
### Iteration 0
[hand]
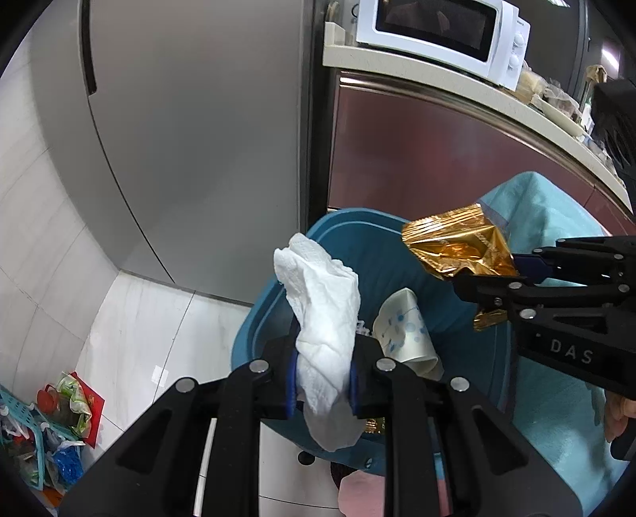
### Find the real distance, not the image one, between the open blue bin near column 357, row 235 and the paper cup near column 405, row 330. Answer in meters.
0.103

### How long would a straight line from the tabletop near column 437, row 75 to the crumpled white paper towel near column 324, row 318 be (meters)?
0.418

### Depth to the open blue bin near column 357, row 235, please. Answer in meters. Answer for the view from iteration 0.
0.228


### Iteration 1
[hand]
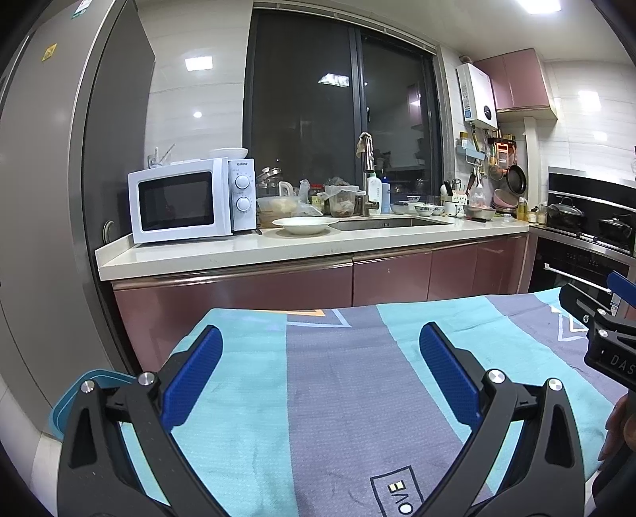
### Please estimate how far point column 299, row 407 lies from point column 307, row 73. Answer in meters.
1.534

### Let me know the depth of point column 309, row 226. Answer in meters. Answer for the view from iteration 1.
0.754

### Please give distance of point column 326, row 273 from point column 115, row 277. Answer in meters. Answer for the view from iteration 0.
1.266

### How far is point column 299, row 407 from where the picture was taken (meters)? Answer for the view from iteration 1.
0.236

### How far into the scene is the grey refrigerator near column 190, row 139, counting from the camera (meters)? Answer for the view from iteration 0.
0.356

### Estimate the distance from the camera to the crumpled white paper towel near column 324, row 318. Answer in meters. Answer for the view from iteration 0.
0.091

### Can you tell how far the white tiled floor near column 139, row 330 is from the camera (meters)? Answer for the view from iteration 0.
0.758

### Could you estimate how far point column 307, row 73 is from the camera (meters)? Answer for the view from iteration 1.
1.135

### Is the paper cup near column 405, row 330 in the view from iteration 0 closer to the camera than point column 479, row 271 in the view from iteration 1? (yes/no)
yes

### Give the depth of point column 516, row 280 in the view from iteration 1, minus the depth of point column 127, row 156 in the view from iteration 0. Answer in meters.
0.879

